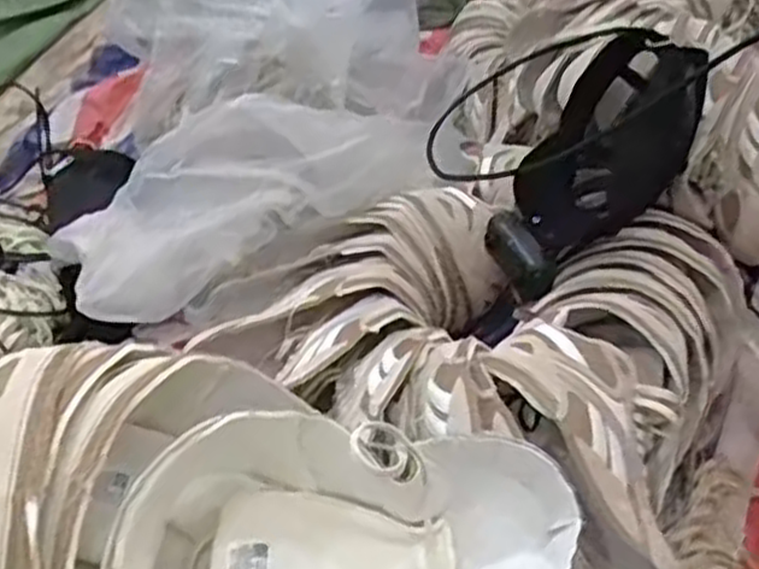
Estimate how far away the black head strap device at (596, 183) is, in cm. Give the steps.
Edges: (695, 48), (522, 300)
Physical size ≈ 30.6 cm
Apparent size = √((695 - 522)² + (300 - 48)²) = 306 px
Focal length ≈ 850 px
Distance = focal length · physical size / apparent size = 850 · 30.6 / 306 = 85.0 cm
